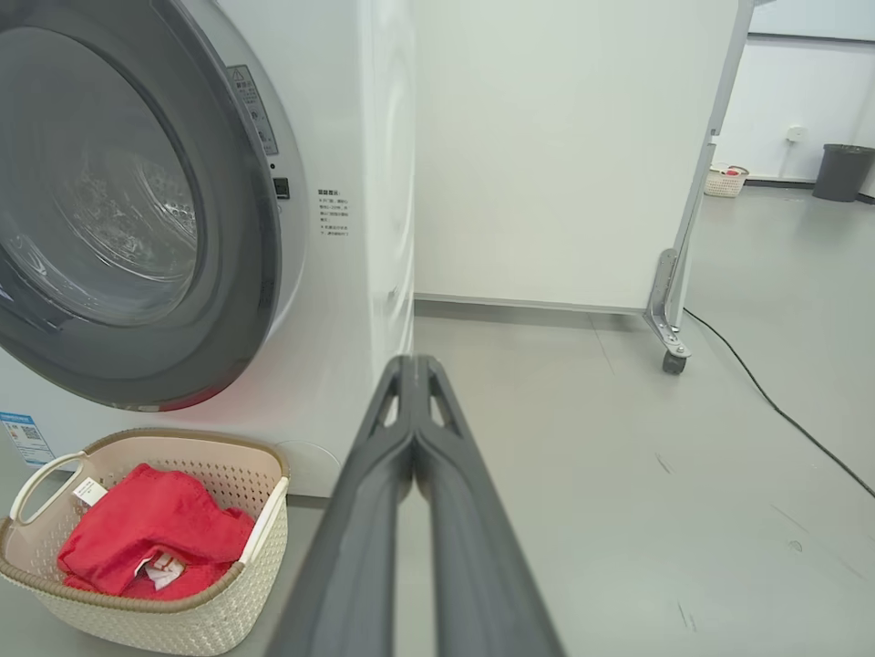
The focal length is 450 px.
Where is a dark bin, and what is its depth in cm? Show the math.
Pixel: (849, 161)
Edge pixels: (821, 166), (865, 177)
Size in the image = √((865 − 821)² + (177 − 166)²) = 45 px
True size ≈ 24.9 cm
Distance from the camera = focal length × true size ÷ size in the image = 450 × 24.9 ÷ 45 = 249.0 cm
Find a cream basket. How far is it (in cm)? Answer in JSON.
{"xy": [200, 623], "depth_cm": 41.8}
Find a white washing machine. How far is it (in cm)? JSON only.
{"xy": [144, 153], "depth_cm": 45.0}
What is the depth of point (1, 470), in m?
0.704
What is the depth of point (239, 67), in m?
0.378
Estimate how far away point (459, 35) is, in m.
0.822
